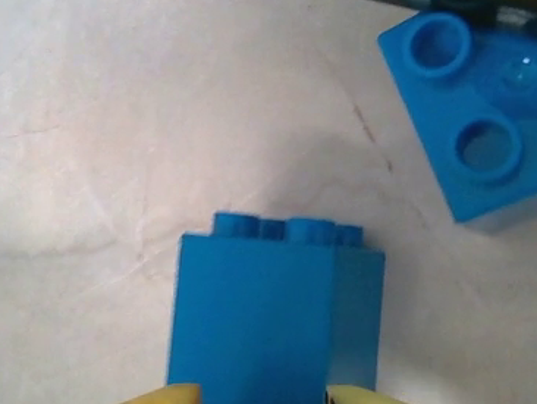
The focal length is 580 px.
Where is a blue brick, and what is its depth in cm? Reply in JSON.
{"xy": [279, 298], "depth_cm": 9.9}
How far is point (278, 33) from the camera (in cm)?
14.1
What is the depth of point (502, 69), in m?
0.077
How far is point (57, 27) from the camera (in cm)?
17.7
